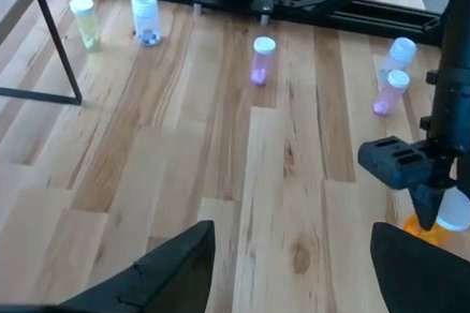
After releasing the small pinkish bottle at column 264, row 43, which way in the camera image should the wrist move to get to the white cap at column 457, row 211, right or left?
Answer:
right
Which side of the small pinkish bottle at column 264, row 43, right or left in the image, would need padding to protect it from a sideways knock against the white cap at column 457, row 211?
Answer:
right
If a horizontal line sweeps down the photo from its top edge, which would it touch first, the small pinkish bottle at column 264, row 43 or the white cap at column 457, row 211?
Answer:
the small pinkish bottle
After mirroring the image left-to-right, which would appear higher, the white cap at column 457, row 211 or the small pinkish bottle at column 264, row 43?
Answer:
the small pinkish bottle
